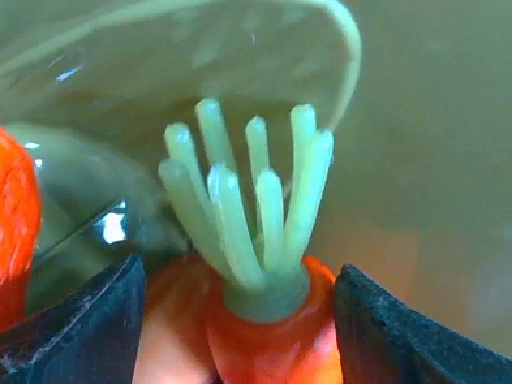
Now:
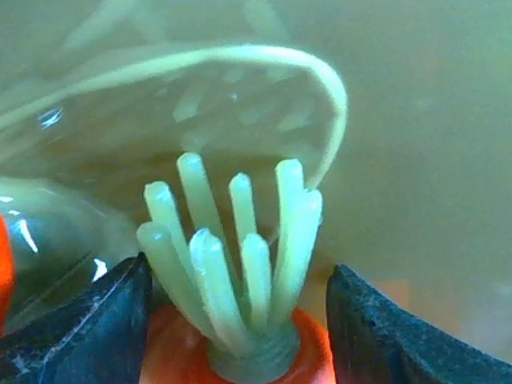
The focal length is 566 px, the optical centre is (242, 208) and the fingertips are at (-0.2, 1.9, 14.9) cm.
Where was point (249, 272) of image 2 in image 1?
[263, 208]
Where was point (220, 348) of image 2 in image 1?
[234, 285]
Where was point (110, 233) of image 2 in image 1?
[131, 184]
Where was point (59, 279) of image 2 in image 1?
[82, 225]
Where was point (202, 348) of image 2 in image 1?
[217, 291]
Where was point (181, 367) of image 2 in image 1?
[196, 314]
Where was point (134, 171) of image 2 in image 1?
[154, 120]
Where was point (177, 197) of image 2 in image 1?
[196, 140]
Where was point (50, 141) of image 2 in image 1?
[74, 83]
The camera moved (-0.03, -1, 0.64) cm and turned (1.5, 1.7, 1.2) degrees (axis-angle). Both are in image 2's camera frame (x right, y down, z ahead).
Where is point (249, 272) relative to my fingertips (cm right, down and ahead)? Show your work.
Same point in image 1: (263, 208)
Lens distortion: small
With the camera's turn undone = (263, 208) rotated by (-1.5, -1.7, -1.2) degrees = (246, 223)
Shift in y = 223 − 272 = -49 px
Pixels from centre = 223 − 208 = 15 px
Depth = (focal length × move down − pixels from centre × move ahead) / shift = (566 × (-1) − 15 × 0.64) / (-49) = (-566 − 9.6) / (-49) = -575.6 / (-49) = 11.7 cm
Right of the camera = (x − centre x) × depth / focal length = (249 − 242) × 11.7 / 566 = 0.1 cm
Down from the camera = (y − centre y) × depth / focal length = (272 − 208) × 11.7 / 566 = 1.3 cm
From the fingertips = (right, down, depth) − fingertips = (0.1, 1.3, 11.7) − (-0.2, 1.9, 14.9) = (0.3, -0.6, -3.2) cm
Is that point where the fingertips would close? no
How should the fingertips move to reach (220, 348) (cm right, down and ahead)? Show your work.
Same point in image 1: (234, 285)
Lens distortion: small
With the camera's turn undone = (234, 285) rotated by (-1.5, -1.7, -1.2) degrees = (219, 301)
Shift in y = 301 − 348 = -47 px
Pixels from centre = 301 − 208 = 93 px
Depth = (focal length × move down − pixels from centre × move ahead) / shift = (566 × (-1) − 93 × 0.64) / (-47) = (-566 − 59.52) / (-47) = -625.52 / (-47) = 13.3 cm
Right of the camera = (x − centre x) × depth / focal length = (220 − 242) × 13.3 / 566 = -0.5 cm
Down from the camera = (y − centre y) × depth / focal length = (348 − 208) × 13.3 / 566 = 3.3 cm
From the fingertips = (right, down, depth) − fingertips = (-0.5, 3.3, 13.3) − (-0.2, 1.9, 14.9) = (-0.3, 1.4, -1.6) cm
Is that point where the fingertips would close? yes
